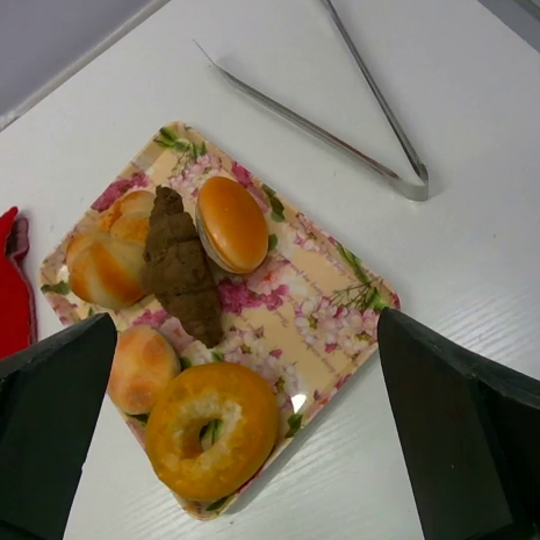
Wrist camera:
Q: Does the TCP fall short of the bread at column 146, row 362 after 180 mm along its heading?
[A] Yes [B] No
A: [B]
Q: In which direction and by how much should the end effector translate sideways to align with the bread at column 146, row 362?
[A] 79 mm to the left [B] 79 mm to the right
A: [A]
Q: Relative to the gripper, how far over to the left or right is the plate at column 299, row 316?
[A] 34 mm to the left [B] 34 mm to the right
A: [B]
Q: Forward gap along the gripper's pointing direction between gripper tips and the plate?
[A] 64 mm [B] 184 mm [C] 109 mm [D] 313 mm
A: [C]
